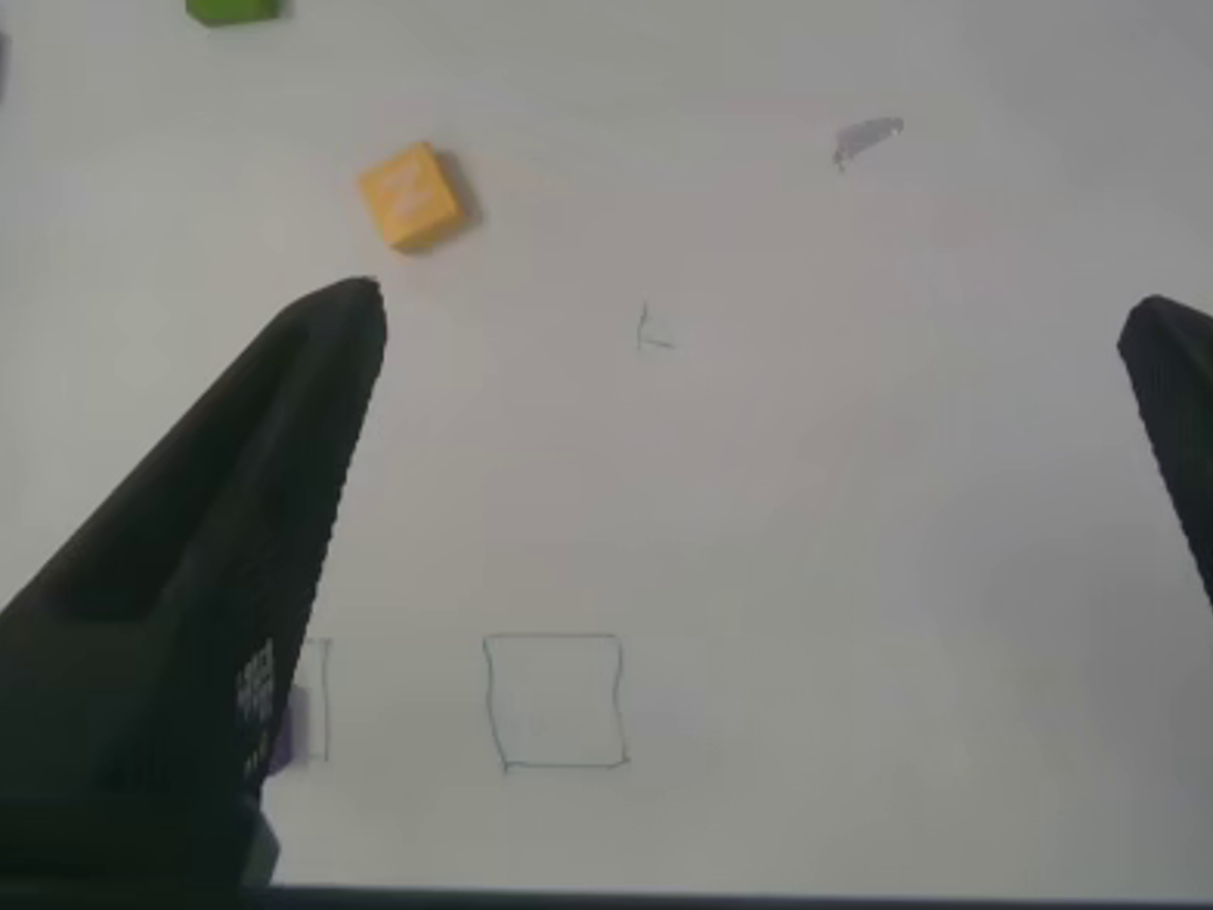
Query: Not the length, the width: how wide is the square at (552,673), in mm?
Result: 46 mm
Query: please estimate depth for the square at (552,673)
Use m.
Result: 0.364 m
